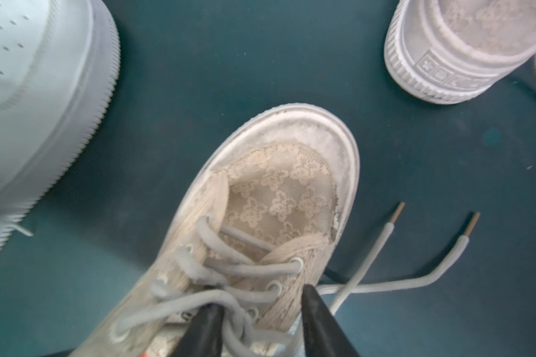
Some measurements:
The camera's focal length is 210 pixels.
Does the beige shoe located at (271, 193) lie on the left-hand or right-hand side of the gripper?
Right
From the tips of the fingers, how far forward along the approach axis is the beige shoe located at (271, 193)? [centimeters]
5.7 centimeters
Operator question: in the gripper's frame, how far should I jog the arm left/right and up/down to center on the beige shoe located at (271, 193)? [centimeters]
1.0 centimeters right and 2.1 centimeters up
